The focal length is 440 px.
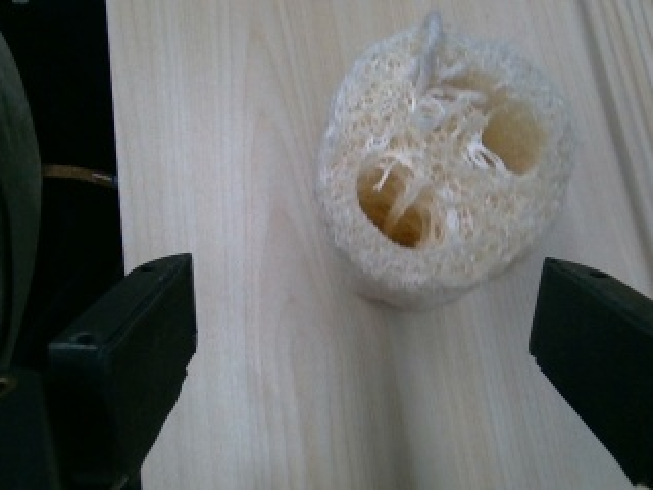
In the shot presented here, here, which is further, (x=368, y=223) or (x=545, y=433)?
(x=545, y=433)

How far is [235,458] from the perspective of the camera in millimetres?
173

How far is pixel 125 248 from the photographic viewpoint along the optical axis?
0.628 feet

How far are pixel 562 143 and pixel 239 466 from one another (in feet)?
0.52

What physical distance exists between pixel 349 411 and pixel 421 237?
94 mm

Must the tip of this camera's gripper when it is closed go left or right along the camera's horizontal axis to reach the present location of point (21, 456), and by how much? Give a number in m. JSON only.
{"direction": "left", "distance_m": 0.041}

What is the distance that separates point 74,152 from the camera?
31.5 cm

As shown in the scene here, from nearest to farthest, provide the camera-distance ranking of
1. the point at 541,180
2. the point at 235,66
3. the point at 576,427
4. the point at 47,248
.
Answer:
the point at 541,180 < the point at 576,427 < the point at 235,66 < the point at 47,248

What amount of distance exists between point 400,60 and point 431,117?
0.59 inches

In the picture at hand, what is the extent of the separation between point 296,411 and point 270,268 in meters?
0.06

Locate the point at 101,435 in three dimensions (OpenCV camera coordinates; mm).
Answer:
(-33, 28, 63)

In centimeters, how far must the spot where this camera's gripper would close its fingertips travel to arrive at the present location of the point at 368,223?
1.7

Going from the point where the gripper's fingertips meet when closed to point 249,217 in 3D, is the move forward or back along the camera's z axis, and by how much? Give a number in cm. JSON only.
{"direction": "forward", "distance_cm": 7.5}

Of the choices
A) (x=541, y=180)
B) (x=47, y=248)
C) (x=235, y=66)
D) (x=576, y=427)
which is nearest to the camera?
(x=541, y=180)

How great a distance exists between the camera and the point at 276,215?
187 mm

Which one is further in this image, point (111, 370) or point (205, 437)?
point (205, 437)

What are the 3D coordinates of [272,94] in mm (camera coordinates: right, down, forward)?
(-24, -67, 196)

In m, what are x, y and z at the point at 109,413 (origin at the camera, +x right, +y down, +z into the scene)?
(-0.031, 0.024, 0.063)

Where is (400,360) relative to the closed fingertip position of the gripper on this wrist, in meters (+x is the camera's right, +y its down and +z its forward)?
(0.022, 0.036, 0.061)

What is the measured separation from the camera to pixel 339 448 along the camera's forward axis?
0.17 metres

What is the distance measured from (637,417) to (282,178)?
14.8cm

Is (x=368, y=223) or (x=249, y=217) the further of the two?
(x=249, y=217)

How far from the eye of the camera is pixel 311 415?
0.568 ft

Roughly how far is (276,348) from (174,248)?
61 millimetres

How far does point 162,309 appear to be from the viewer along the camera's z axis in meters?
0.08

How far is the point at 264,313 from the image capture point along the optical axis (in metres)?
0.18

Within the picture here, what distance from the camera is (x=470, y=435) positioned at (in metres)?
0.17
